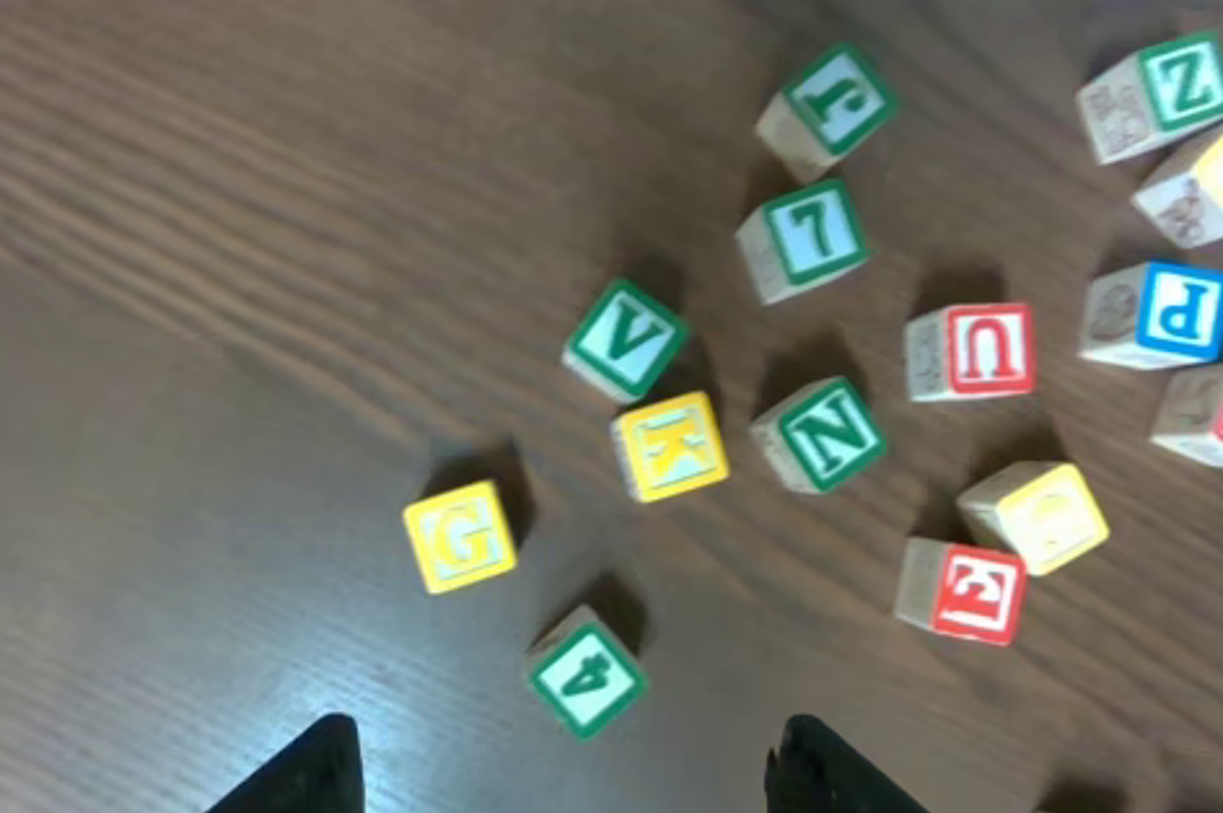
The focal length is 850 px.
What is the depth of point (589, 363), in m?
0.276
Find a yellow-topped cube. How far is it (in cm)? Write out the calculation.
Pixel: (667, 438)
Edges: (623, 463), (717, 432)
Apparent span = sqrt((717 - 623)^2 + (463 - 432)^2) = 99 px
Physical span ≈ 3.2 cm
Depth = focal length * physical span / apparent span = 850 * 3.2 / 99 = 27.5 cm
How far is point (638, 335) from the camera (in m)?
0.276
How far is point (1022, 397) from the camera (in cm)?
31.3
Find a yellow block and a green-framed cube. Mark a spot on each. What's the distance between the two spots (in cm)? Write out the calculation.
Yellow block: pixel (454, 521), depth ≈ 27.4 cm
Green-framed cube: pixel (625, 340), depth ≈ 27.6 cm
Difference across the image ≈ 8.1 cm
Depth difference = 27.6 - 27.4 = 0.2 cm
Distance = sqrt(difference across the image^2 + depth difference^2) = sqrt(8.1^2 + 0.2^2) = 8.1 cm
